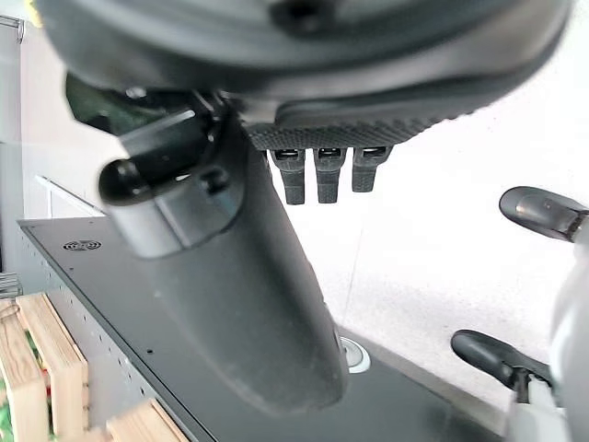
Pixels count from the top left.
Operator: For the log: distance between the surface at <313, 313> and the surface at <235, 138>? Reply in plain English.
Robot: I get 4.1 centimeters.
Operator: What's the distance from my viewpoint to the surface at <367, 268>? Reply in plain English.
Robot: It's about 62.5 centimeters away.
Operator: Is the surface at <287, 304> nearer to the camera than the surface at <387, 236>, or the other way round? Reply in plain English.
Robot: The surface at <287, 304> is nearer the lens.
